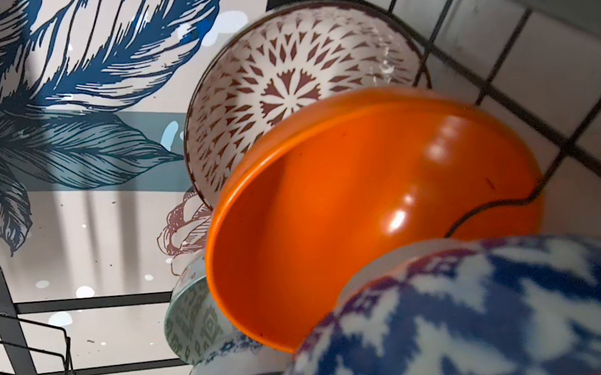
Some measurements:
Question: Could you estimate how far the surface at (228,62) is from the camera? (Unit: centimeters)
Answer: 17.5

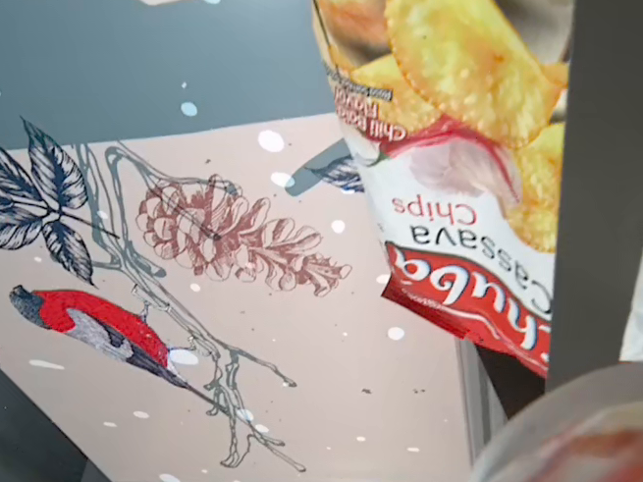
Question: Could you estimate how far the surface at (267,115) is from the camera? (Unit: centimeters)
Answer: 44.9

